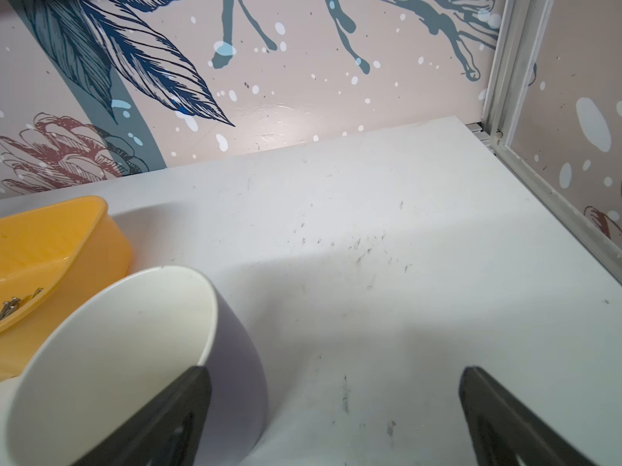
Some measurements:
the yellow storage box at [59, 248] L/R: left
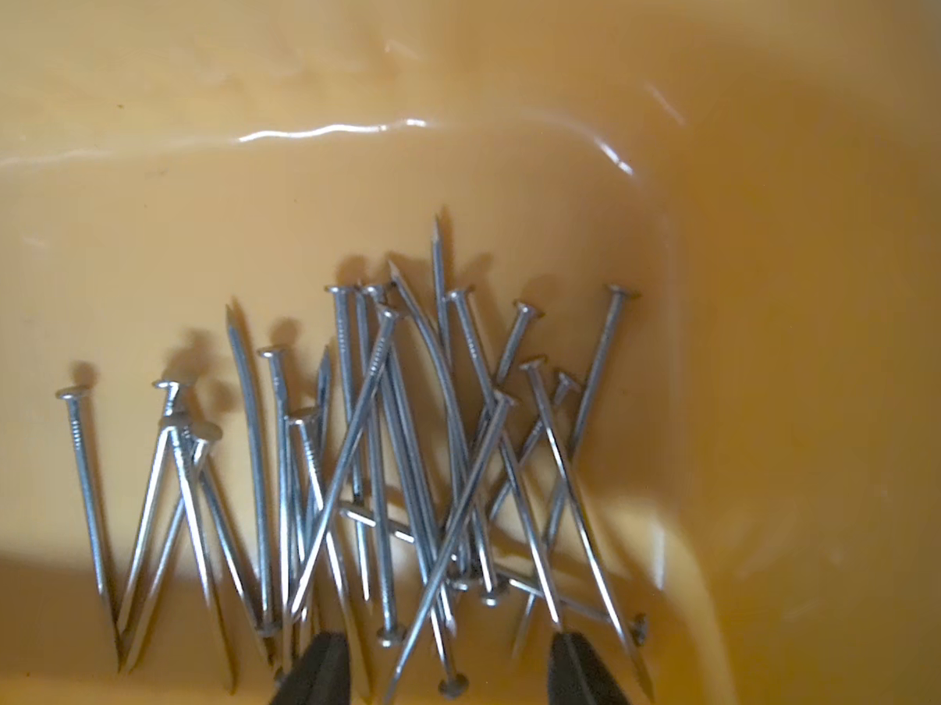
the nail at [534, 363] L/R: right
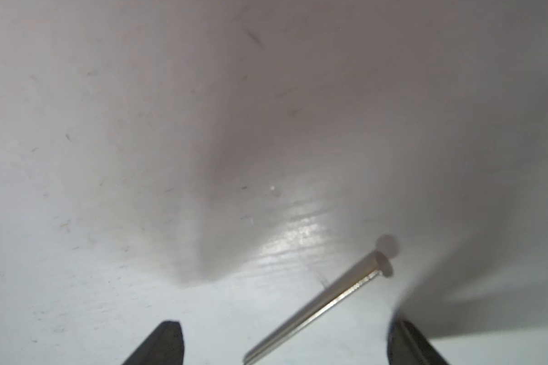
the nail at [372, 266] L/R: right
